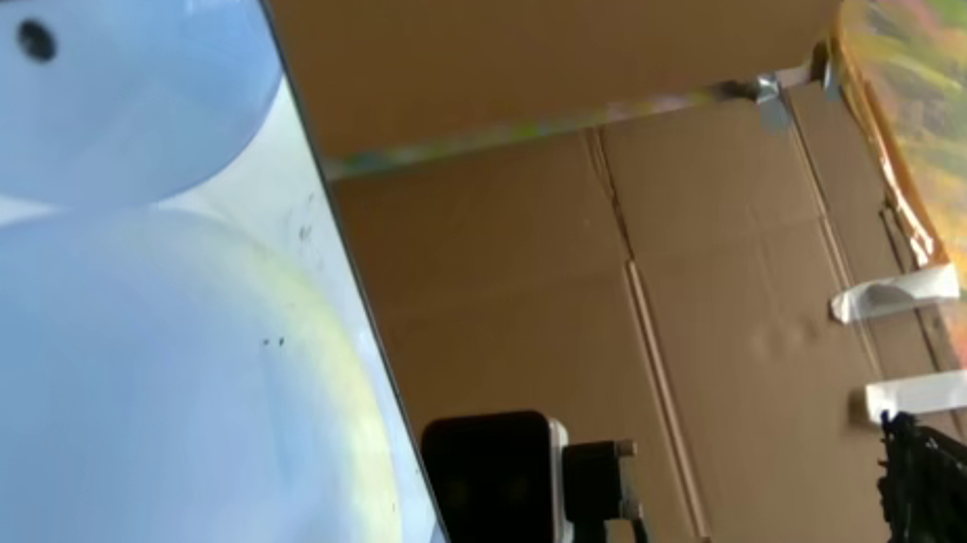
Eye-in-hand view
Input: In the wrist cam view, is the phone at (161, 443) up or down from where the gripper points, and by how much?
Output: up by 2.0 cm
Input: Determine the left-right offset of the phone at (161, 443) from the fingertips.
Output: left by 4.2 cm
Input: What's the distance to the phone at (161, 443) from the camera position?
Output: 7.0 cm
